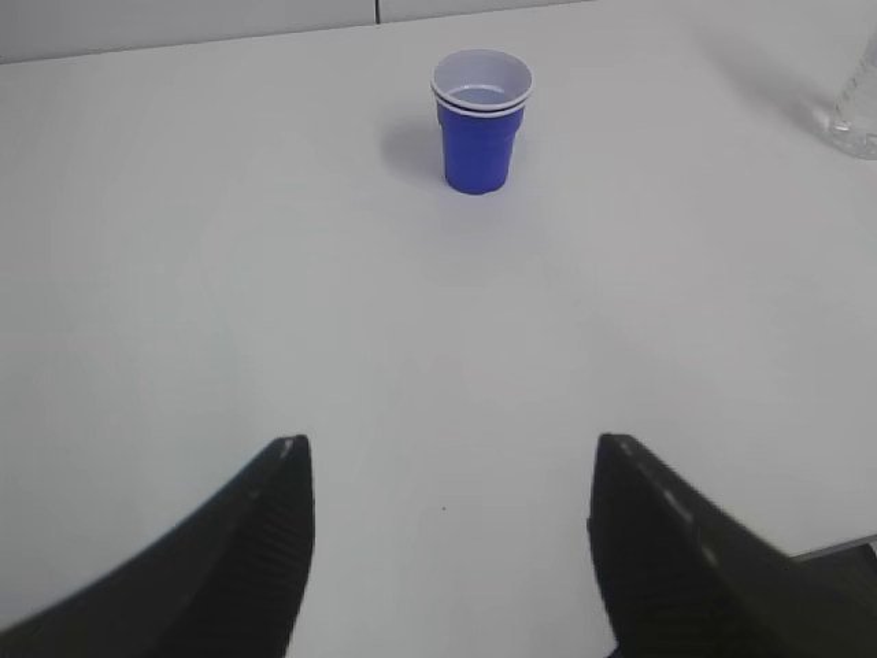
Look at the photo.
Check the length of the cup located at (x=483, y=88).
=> About 102 mm, I think.
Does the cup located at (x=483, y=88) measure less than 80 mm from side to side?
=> yes
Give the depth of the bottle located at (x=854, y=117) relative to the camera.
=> Roughly 555 mm from the viewpoint.
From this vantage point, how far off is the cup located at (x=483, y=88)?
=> Depth: 516 mm.
